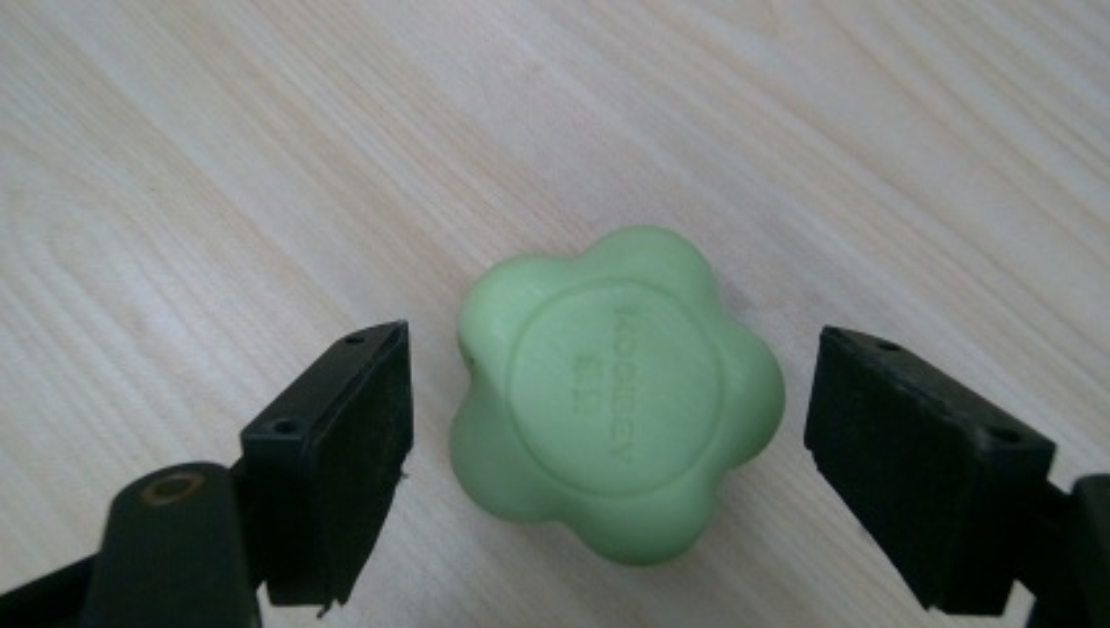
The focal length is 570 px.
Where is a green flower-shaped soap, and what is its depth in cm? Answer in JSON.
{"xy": [621, 401], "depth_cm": 10.3}
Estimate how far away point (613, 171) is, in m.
0.15
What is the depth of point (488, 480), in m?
0.10
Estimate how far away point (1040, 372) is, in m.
0.14
